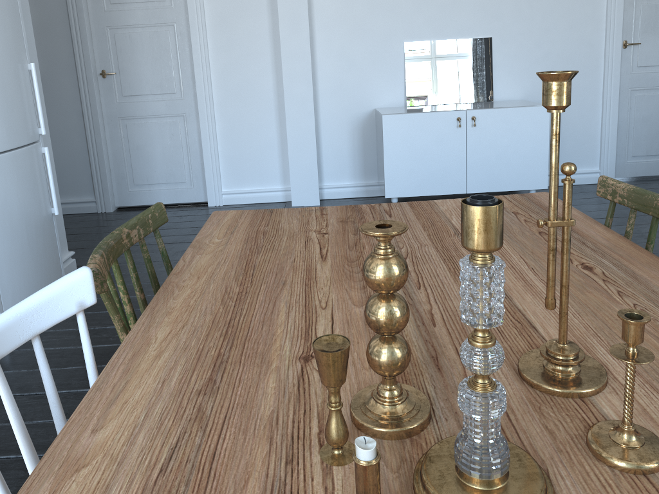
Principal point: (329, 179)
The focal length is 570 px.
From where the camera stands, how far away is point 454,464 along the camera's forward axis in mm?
587

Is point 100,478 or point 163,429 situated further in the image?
point 163,429

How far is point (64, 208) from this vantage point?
470 cm

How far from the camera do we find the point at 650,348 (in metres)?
0.82

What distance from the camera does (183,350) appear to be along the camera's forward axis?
89 cm

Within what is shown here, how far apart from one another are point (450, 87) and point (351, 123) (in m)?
0.84

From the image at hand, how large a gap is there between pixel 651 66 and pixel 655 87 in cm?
17

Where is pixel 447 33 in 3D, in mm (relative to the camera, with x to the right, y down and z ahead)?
(933, -1151, 4476)

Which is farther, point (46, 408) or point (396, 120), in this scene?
point (396, 120)

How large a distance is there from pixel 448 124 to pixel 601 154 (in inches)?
60.2

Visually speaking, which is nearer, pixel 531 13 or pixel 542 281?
pixel 542 281

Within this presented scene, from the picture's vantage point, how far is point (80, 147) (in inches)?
182

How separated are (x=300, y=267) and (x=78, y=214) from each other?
4009 millimetres

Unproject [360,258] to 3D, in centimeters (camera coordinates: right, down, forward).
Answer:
(7, 18, 126)

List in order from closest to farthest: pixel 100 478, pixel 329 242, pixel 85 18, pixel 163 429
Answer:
pixel 100 478, pixel 163 429, pixel 329 242, pixel 85 18

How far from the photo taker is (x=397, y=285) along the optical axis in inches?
25.6

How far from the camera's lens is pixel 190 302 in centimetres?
107

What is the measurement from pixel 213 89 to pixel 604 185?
11.8ft

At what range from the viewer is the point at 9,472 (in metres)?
1.69

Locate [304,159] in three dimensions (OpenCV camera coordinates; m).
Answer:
(-0.20, -0.15, 4.47)

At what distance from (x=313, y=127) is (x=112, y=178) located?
1757 mm

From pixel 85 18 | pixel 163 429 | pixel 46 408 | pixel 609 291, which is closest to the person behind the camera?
pixel 163 429

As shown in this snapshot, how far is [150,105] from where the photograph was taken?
460 centimetres
